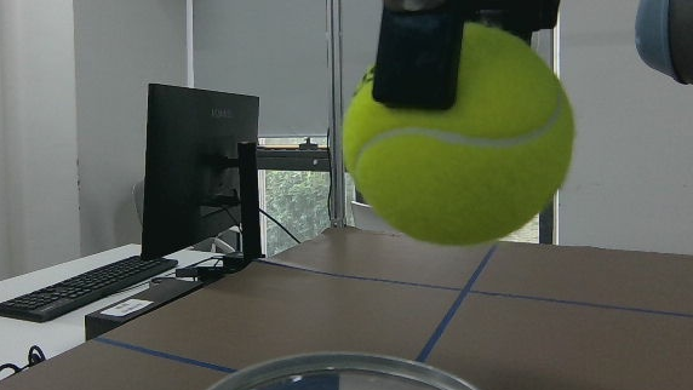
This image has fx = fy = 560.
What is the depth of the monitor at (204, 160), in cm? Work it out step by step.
Actual size ≈ 31.2 cm
Edge pixels: (201, 240), (207, 89)
Apparent size = √((207 - 201)² + (240 - 89)²) = 151 px
Distance = focal length · actual size / apparent size = 560 · 31.2 / 151 = 115.7 cm
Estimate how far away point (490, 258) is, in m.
1.104
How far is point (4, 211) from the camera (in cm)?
237.1
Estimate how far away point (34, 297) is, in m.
1.154
